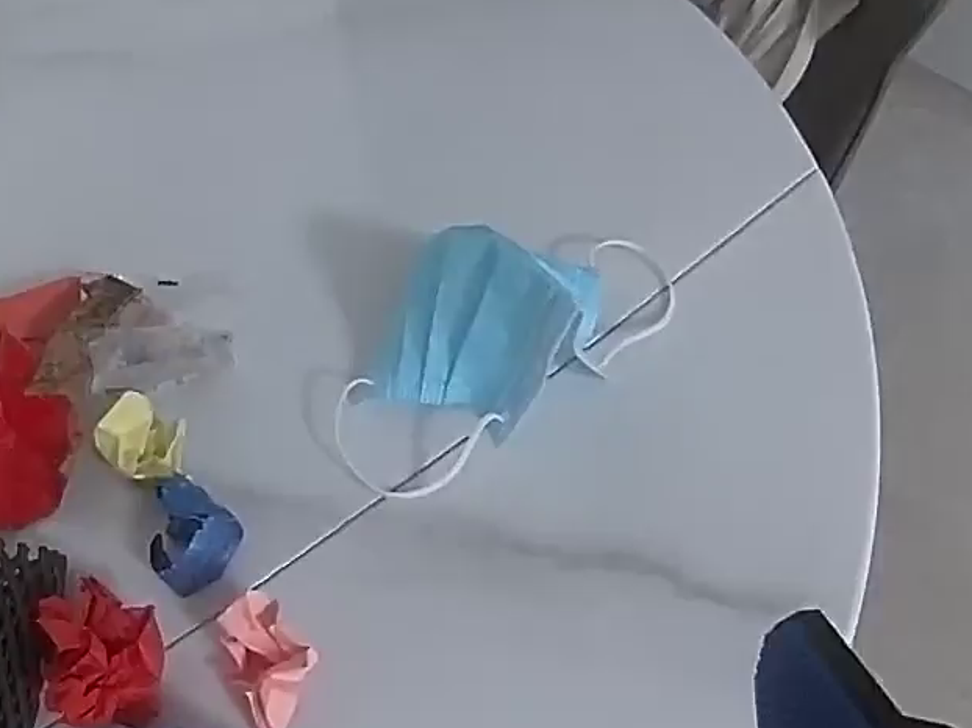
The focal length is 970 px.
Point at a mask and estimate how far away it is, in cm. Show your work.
Position in the image: (493, 314)
Edges: (419, 253), (530, 404)
Apparent size = sqrt((530 - 419)^2 + (404 - 253)^2) = 187 px
Actual size: about 8.7 cm
Depth = focal length * actual size / apparent size = 970 * 8.7 / 187 = 45.1 cm
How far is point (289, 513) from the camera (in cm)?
42.5
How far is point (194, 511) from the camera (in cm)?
39.5
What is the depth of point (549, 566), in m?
0.393
